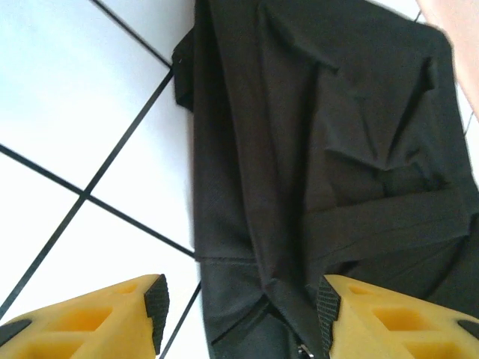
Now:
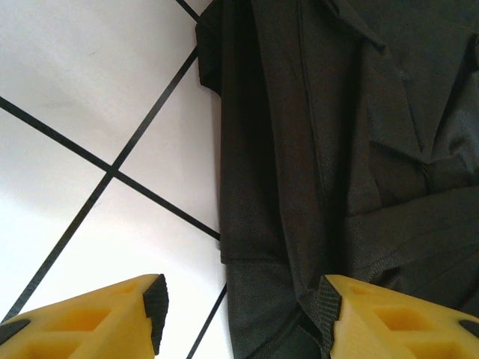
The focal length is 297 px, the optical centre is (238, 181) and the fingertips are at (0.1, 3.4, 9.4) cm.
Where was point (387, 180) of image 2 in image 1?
[342, 183]
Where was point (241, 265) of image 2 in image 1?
[213, 263]
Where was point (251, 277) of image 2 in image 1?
[222, 274]
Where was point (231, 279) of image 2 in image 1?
[205, 276]
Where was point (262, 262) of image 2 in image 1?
[231, 261]
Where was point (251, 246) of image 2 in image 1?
[221, 246]
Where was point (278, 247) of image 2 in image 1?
[244, 248]
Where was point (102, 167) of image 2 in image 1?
[76, 192]
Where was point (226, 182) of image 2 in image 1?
[199, 189]
